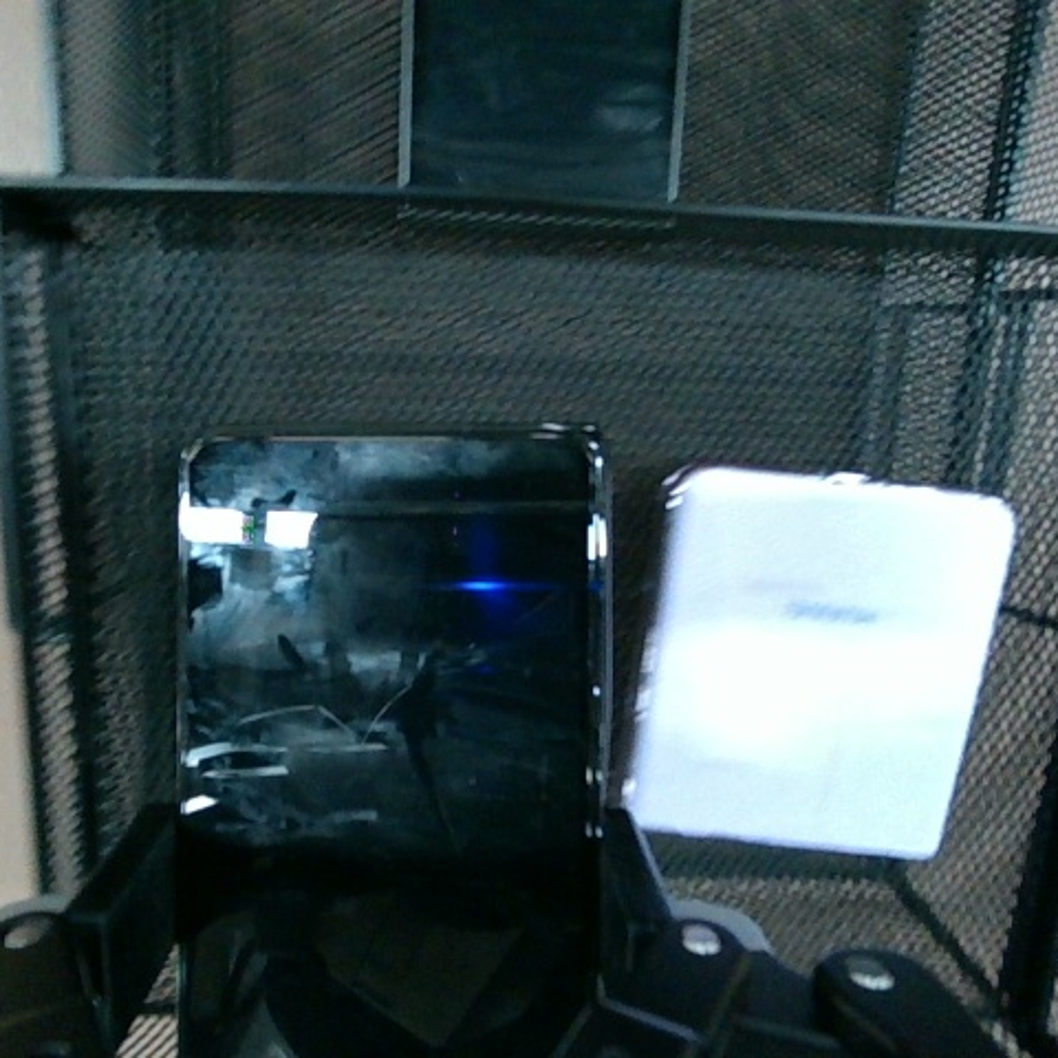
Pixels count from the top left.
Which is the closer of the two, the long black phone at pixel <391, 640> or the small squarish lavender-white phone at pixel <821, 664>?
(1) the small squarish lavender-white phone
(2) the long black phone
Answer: 2
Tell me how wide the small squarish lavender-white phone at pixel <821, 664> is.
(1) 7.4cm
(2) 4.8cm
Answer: 1
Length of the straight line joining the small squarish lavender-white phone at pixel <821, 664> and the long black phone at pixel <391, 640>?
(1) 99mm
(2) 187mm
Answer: 1
